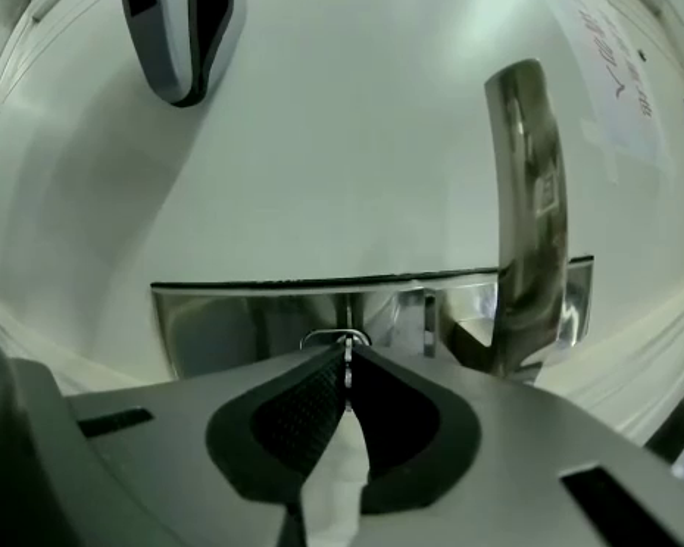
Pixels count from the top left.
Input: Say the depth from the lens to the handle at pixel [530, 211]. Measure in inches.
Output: 2.2 in from the camera.
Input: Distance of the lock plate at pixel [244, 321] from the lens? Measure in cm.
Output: Maybe 12.7 cm.
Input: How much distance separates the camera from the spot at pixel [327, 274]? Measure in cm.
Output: Depth: 13.1 cm.
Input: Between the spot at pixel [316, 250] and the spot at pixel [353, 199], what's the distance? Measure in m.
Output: Roughly 0.037 m in a straight line.
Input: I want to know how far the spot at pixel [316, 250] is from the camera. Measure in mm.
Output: Close to 129 mm.
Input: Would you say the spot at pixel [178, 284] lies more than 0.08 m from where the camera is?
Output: yes
